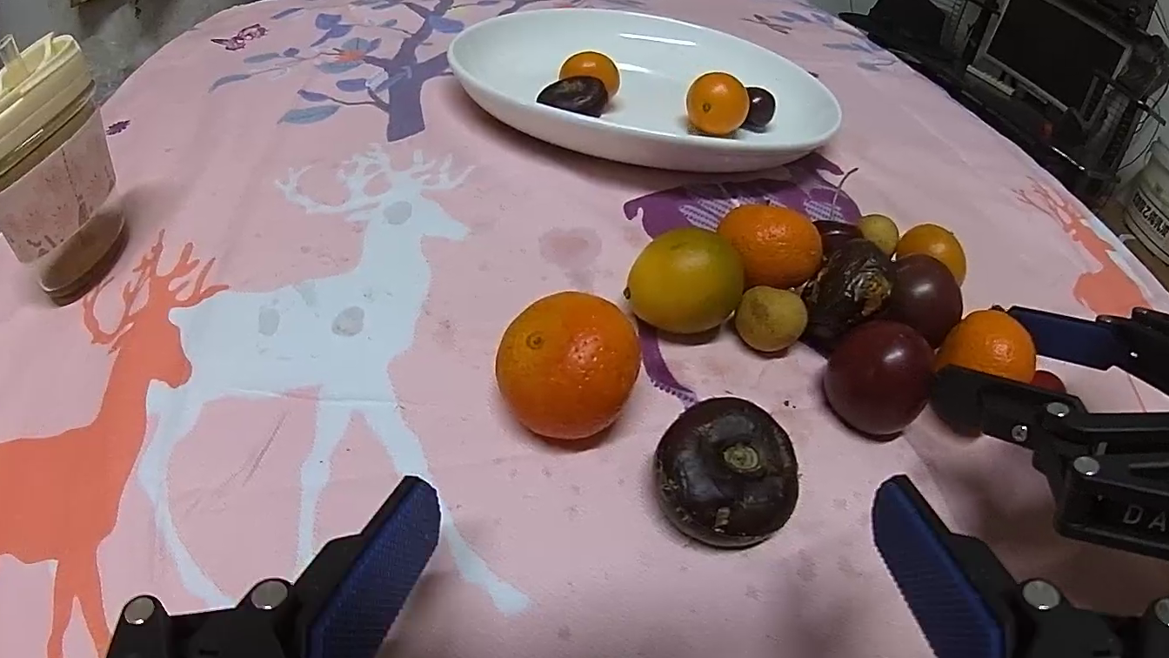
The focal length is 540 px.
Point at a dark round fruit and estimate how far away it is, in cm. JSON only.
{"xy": [726, 469], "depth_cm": 13.9}
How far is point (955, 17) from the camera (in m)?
1.172
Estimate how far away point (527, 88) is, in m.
0.314
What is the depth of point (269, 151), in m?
0.236
